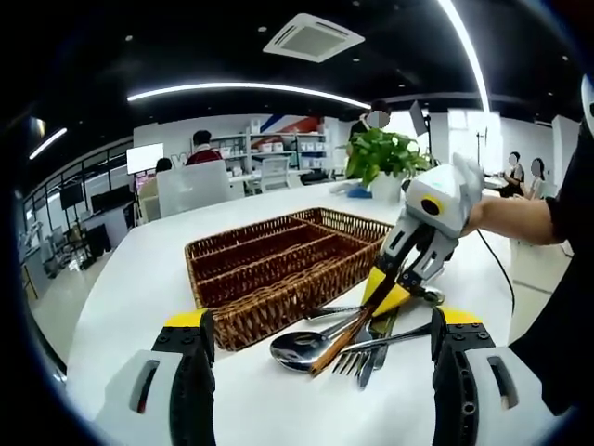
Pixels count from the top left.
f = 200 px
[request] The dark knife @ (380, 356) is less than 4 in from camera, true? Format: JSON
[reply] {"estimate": false}
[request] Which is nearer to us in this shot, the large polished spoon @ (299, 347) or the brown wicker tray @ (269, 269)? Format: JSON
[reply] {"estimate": "large polished spoon"}
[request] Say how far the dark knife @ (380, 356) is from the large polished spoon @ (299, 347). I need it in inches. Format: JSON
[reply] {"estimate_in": 3.2}
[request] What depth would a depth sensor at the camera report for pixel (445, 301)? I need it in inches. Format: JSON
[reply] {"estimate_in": 8.5}
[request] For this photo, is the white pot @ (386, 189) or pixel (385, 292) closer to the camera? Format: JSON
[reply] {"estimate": "pixel (385, 292)"}
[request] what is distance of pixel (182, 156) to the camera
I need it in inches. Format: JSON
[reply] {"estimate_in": 124.4}
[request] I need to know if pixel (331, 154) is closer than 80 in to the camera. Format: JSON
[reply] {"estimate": false}
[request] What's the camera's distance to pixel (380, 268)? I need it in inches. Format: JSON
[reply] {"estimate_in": 8.7}
